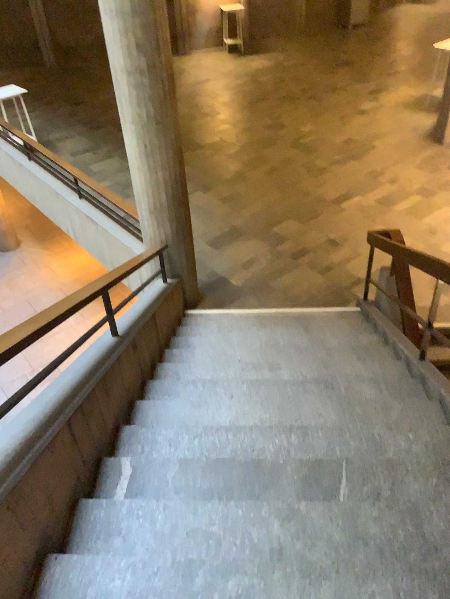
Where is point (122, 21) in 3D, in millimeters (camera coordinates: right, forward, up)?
(-804, 3959, 2184)

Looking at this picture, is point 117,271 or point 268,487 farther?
point 117,271

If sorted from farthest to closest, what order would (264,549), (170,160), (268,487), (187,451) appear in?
(170,160) > (187,451) > (268,487) > (264,549)

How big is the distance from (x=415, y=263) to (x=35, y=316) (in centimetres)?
269

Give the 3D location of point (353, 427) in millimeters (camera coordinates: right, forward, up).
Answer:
(725, 2902, -722)

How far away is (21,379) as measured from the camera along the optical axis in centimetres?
212

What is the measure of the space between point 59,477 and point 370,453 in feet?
4.96

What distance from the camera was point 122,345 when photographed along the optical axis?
3139mm

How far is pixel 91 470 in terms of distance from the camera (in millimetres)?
2501

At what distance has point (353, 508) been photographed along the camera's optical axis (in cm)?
220

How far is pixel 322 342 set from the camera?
439 cm

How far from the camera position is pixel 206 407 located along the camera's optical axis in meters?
3.21

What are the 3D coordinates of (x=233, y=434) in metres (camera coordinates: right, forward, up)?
(0.04, 2.86, -0.75)

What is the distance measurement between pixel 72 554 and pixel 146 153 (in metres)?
3.62

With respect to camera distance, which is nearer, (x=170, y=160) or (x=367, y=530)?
(x=367, y=530)

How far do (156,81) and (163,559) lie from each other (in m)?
3.74

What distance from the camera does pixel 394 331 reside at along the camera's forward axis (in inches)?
178

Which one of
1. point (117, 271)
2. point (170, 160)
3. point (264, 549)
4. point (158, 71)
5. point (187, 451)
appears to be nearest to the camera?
point (264, 549)

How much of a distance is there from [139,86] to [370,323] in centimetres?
301

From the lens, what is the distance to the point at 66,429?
222 cm

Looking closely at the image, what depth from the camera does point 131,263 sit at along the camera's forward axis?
352 cm

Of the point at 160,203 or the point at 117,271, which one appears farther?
the point at 160,203

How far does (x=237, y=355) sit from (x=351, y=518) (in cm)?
214
